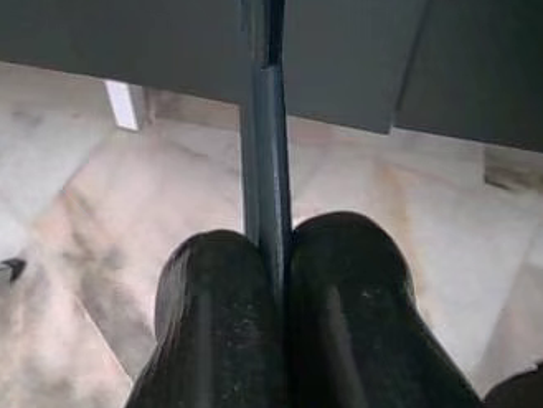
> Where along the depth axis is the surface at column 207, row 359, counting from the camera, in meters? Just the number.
0.066
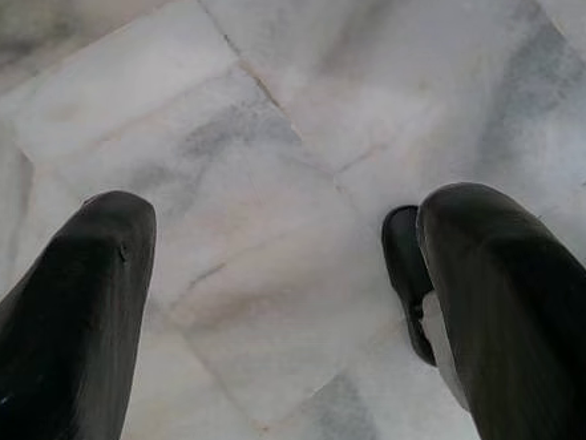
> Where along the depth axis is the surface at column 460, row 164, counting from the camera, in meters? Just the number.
0.655
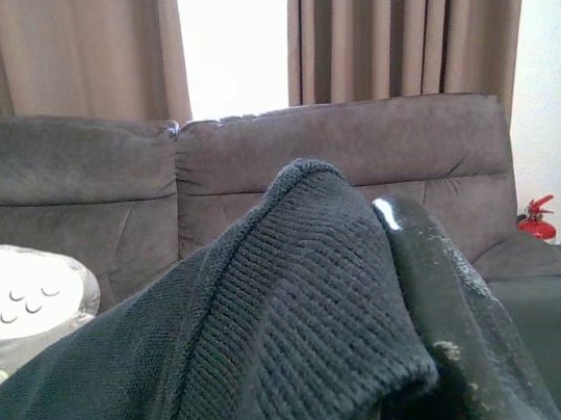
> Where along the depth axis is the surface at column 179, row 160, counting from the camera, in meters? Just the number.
1.017
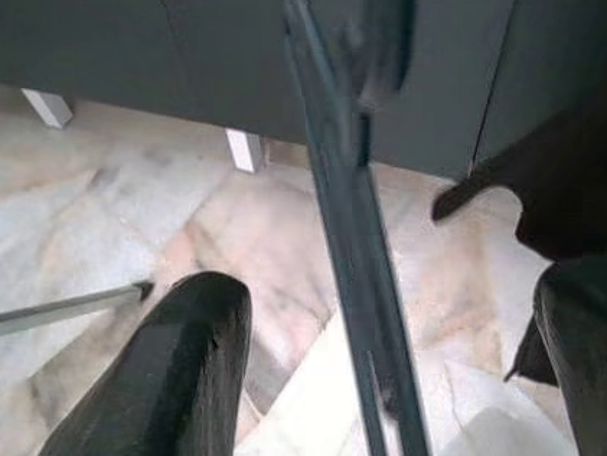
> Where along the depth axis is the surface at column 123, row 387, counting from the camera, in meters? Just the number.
0.065
